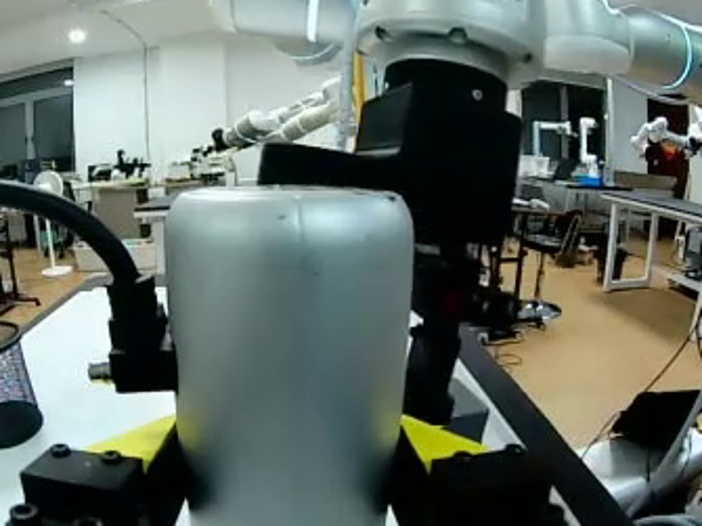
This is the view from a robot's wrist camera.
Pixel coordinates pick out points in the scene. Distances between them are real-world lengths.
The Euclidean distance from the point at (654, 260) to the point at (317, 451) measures 4.599m.
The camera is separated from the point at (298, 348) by 0.080m.
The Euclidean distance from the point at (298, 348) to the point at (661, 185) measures 6.228m.
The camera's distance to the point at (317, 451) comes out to 0.084m.
